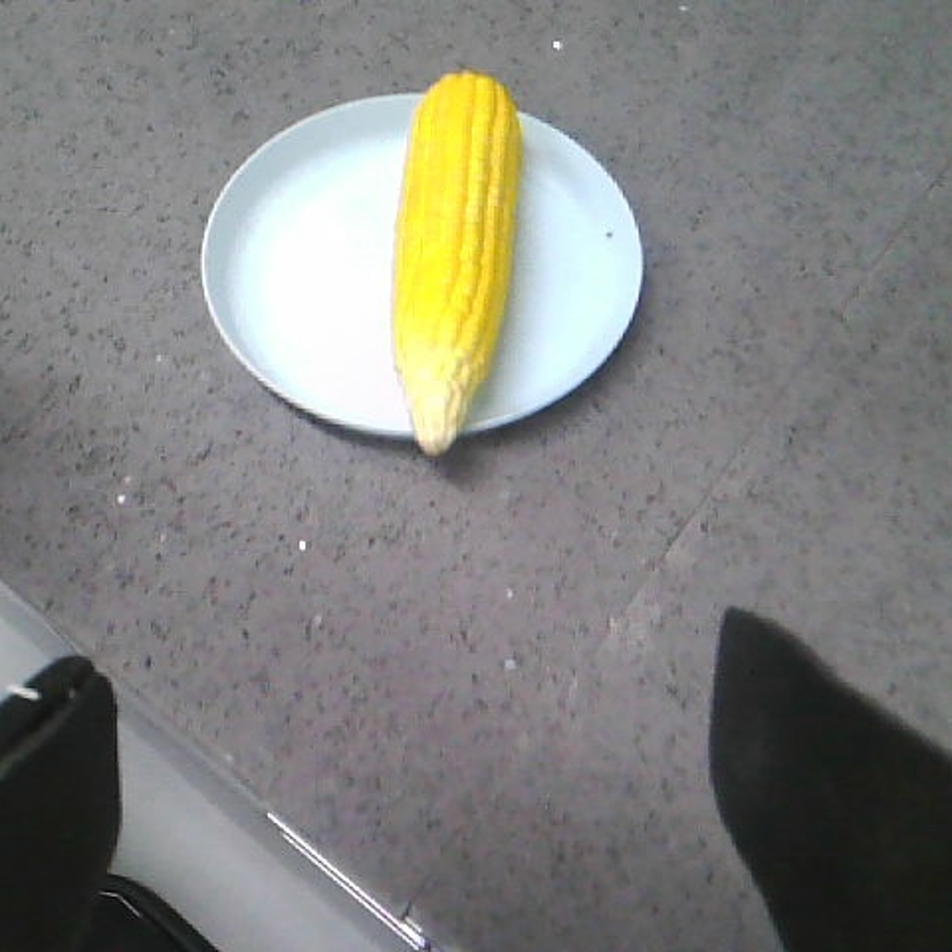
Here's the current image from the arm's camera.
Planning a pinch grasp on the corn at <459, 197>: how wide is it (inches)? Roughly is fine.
2in

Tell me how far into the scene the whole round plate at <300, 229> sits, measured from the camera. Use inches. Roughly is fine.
17in

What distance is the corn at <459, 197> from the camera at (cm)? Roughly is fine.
38cm

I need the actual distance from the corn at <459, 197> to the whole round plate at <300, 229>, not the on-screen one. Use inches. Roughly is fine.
3in

